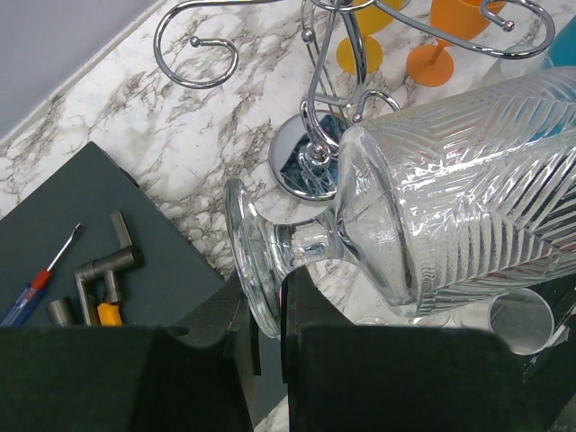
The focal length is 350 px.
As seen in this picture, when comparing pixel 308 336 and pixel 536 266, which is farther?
pixel 536 266

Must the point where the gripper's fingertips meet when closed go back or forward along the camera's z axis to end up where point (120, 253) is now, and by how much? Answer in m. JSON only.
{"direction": "forward", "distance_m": 0.298}

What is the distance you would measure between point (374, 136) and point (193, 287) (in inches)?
16.09

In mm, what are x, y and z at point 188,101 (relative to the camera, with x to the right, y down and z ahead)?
(-164, -191, 563)

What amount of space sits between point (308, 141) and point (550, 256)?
17.59 inches

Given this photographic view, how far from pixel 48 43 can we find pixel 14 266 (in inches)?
13.13

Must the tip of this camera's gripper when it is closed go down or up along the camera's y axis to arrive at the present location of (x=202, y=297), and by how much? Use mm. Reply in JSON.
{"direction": "down", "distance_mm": 82}

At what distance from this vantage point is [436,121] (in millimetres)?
100

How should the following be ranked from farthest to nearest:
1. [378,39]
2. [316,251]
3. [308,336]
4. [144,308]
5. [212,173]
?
[378,39] → [212,173] → [144,308] → [316,251] → [308,336]

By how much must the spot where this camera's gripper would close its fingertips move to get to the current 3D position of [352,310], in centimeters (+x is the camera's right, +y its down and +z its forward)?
(9.3, 10.7, 34.5)

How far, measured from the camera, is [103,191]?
49.0 cm

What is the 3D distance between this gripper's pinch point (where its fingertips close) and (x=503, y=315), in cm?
25.9

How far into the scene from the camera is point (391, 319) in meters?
0.490

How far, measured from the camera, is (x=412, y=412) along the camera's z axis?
1.15 inches

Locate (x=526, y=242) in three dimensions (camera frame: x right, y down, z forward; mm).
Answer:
(63, 6, 94)

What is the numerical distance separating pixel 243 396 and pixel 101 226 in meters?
0.487

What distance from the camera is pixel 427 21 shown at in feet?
1.895

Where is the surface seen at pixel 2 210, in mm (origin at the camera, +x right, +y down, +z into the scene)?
(-445, -16, 538)

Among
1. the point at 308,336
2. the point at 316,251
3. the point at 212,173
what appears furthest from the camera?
the point at 212,173

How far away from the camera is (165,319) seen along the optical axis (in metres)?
0.456

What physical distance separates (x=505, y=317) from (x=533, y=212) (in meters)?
0.264

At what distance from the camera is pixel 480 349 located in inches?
1.27

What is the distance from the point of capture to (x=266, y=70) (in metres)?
0.570

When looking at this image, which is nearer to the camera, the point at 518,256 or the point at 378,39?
the point at 518,256

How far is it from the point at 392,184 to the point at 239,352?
57 millimetres

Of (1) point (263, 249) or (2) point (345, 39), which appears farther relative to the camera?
(2) point (345, 39)

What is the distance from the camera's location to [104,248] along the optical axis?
1.554 ft
